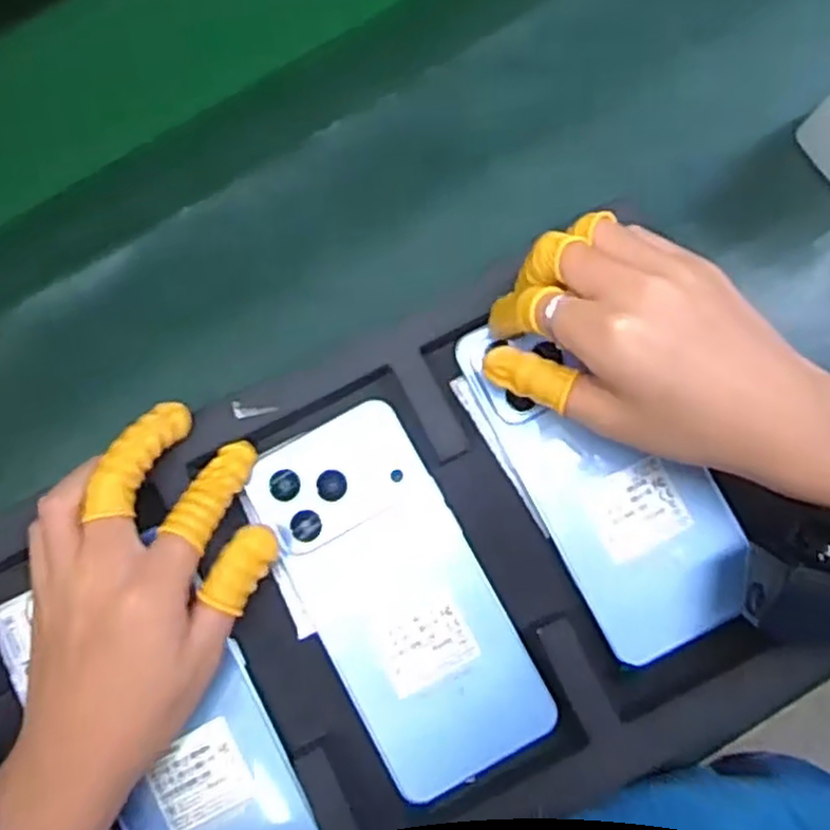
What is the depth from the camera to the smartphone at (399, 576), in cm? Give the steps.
Edges: (298, 435), (480, 773)
True size across the view ≈ 16.9 cm
Size in pixels = √((480 - 298)² + (773 - 435)²) = 384 px
Focal length ≈ 770 px
Distance from the camera = focal length · true size / size in pixels = 770 · 16.9 / 384 = 33.9 cm
